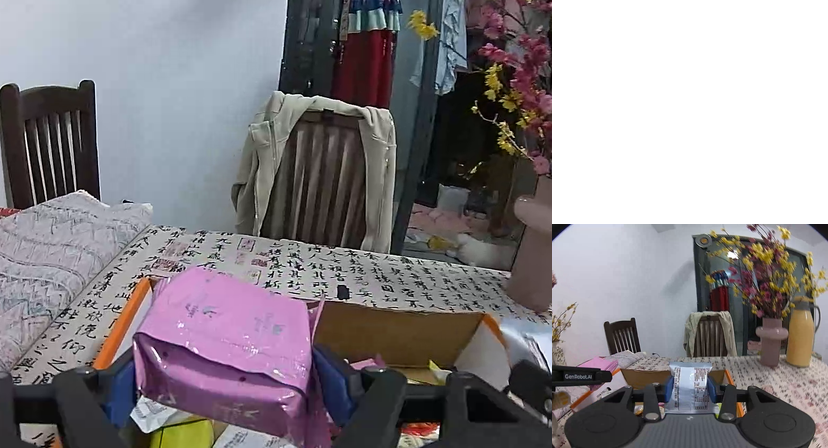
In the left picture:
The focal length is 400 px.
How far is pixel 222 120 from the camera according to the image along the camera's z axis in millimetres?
1778

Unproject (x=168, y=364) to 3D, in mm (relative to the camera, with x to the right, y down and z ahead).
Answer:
(-35, 47, 122)

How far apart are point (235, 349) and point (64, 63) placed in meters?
1.05

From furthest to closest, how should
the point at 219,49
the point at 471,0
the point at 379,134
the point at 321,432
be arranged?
the point at 471,0, the point at 219,49, the point at 379,134, the point at 321,432

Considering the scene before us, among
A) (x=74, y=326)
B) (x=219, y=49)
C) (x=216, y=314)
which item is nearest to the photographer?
(x=216, y=314)

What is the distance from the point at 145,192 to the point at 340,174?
0.90 metres

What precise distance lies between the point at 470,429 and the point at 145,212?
2.080ft

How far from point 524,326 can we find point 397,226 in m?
2.00

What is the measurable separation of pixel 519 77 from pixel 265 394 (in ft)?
1.80

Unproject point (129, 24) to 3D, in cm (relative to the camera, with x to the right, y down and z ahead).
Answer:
(-51.5, -74.8, 125.5)

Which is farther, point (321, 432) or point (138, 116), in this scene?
point (138, 116)

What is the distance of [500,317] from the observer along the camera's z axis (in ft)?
1.60

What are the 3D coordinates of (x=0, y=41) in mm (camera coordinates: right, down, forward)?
(-549, -396, 607)

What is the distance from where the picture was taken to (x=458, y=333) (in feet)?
1.14

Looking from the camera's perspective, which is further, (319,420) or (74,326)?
(74,326)

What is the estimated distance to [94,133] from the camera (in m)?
1.04

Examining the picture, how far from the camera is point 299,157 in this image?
1.34m

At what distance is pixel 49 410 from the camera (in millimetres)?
78

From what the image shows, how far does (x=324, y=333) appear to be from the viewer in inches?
13.30

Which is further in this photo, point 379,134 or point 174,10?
point 174,10

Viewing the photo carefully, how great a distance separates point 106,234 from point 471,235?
130.34 inches

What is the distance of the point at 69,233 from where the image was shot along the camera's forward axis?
0.48 metres

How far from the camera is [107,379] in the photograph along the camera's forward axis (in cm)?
9.5
